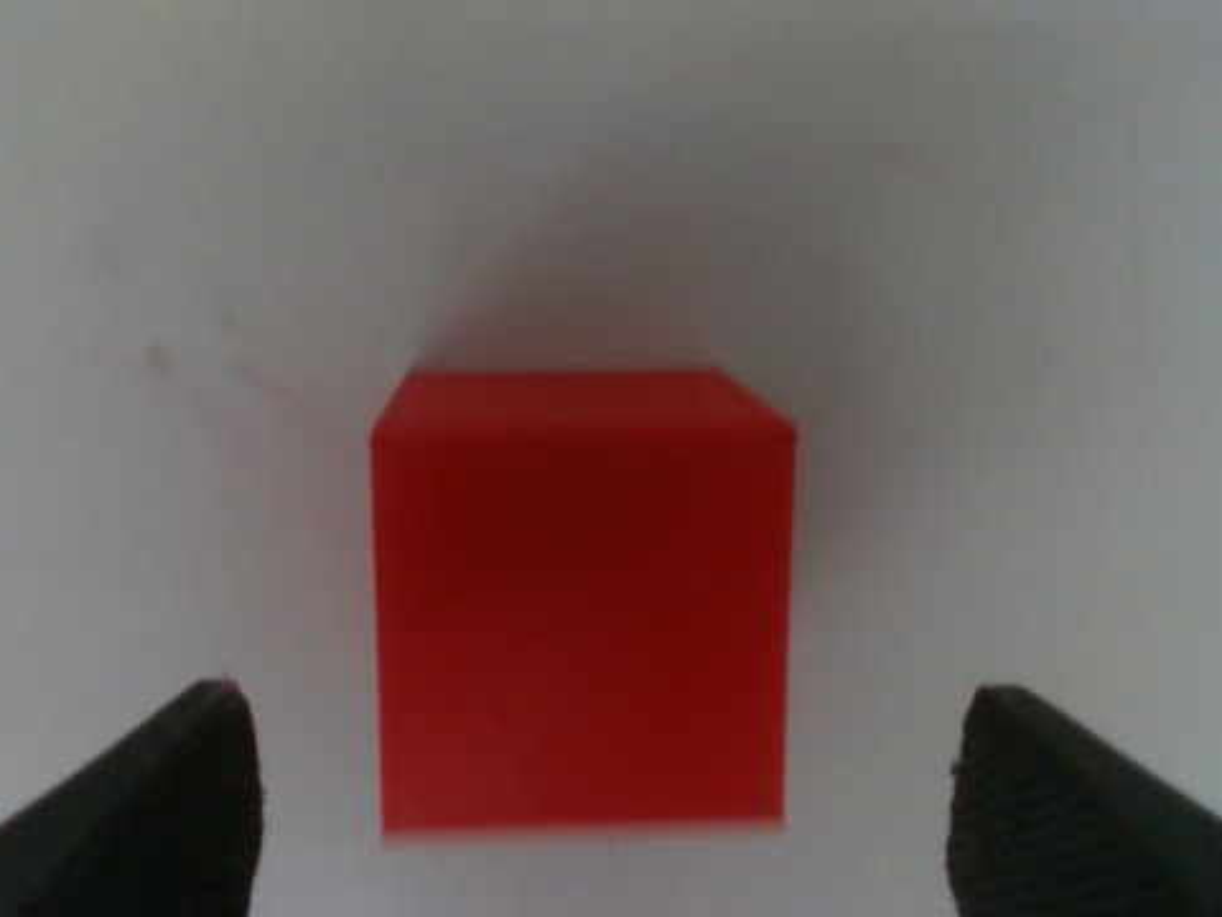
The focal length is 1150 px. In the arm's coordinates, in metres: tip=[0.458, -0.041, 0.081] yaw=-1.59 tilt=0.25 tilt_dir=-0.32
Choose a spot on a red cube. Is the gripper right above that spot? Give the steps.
Red cube: pixel (584, 495)
Where the gripper would land: (585, 724)
Error right in the picture ≈ 0.000 m
Error up in the picture ≈ 0.027 m
Picture right, in the arm's axes = (cos(yaw), sin(yaw)) = (cos(-1.59), sin(-1.59)) = (-0.019, -1.000)
Picture up, in the arm's axes = (-sin(yaw), cos(yaw)) = (1.000, -0.019)
Move = error right × picture right + error up × picture up = 0.000 × (-0.019, -1.000) + 0.027 × (1.000, -0.019) = (0.027, -0.001) m
Target = tip + move = (0.458, -0.041) + (0.027, -0.001) = (0.485, -0.042) m
Length of the move = √(0.027² + (-0.001)²) = 0.027 m
Lined up (within 0.02 m)? 0.027 ≥ 0.02, so no
